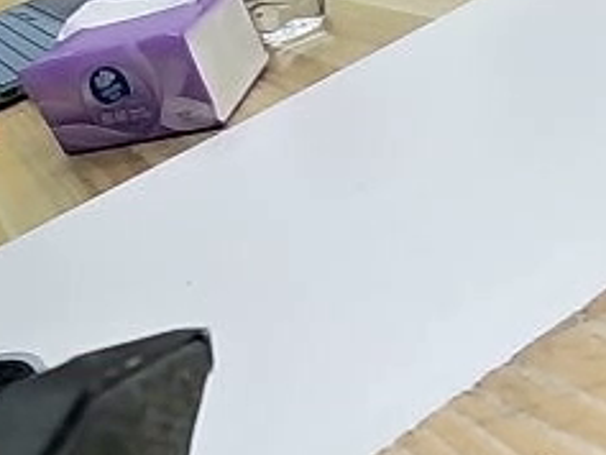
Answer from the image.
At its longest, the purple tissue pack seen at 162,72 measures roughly 14.2 cm.
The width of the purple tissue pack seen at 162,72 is 6.9 cm.
